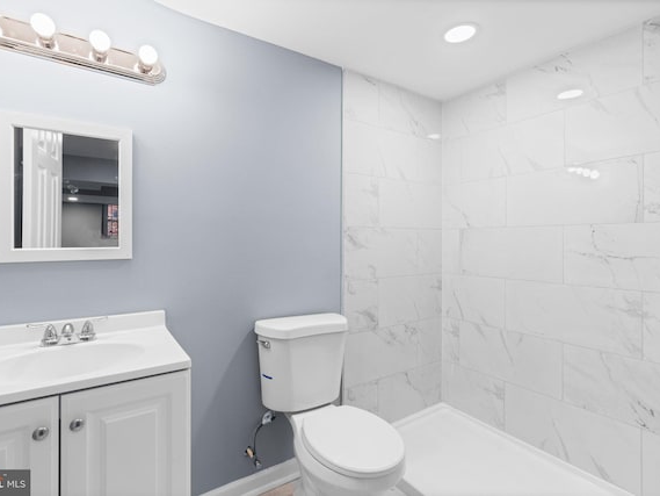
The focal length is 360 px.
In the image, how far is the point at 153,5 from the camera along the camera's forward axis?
1506 millimetres

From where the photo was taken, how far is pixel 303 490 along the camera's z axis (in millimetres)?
1649

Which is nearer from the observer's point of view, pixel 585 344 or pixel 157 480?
pixel 157 480

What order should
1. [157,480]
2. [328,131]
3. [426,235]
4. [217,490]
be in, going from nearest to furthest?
[157,480]
[217,490]
[328,131]
[426,235]

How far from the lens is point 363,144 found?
7.11 feet

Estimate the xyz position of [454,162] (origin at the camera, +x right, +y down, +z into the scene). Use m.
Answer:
(0.87, -0.60, 2.51)

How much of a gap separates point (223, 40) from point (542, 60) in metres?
1.72

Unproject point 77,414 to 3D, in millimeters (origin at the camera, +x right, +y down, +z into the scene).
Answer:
(-703, 460, 970)

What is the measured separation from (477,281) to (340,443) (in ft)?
4.77

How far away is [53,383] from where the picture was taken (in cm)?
94

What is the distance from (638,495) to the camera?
5.56ft

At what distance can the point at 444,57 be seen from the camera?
6.44 feet

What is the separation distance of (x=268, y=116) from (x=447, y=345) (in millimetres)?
1931

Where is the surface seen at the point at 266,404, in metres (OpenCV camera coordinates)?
(-0.31, 0.77, 1.73)

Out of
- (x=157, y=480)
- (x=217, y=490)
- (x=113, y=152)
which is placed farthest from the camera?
(x=217, y=490)

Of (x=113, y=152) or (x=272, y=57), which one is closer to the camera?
(x=113, y=152)

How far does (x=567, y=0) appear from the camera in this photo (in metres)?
1.52

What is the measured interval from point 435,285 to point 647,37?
166cm

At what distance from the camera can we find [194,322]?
1614 mm

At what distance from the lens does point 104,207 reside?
4.64 feet

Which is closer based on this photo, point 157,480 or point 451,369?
point 157,480

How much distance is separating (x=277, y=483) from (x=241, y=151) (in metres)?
1.70

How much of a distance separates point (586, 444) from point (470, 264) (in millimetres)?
1120
